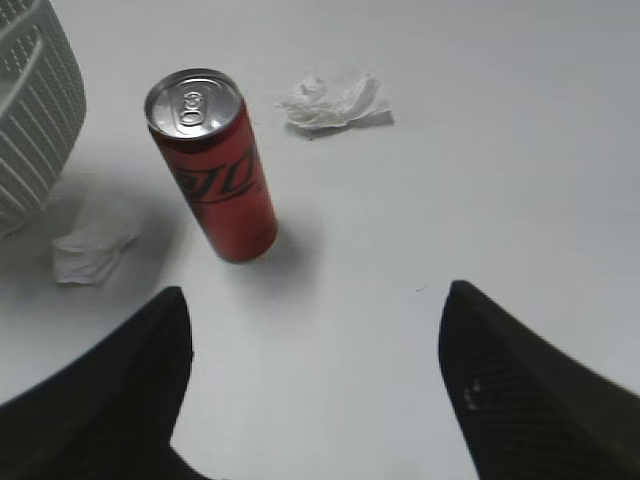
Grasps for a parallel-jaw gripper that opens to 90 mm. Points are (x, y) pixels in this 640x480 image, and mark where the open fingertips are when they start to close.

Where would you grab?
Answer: [[143, 159], [265, 116]]

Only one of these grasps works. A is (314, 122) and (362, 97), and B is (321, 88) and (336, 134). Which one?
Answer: B

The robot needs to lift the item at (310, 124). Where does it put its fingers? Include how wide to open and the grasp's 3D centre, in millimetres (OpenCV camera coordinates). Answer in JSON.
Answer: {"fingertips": [[336, 89], [341, 131]], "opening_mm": 53, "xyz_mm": [16, -102, 450]}

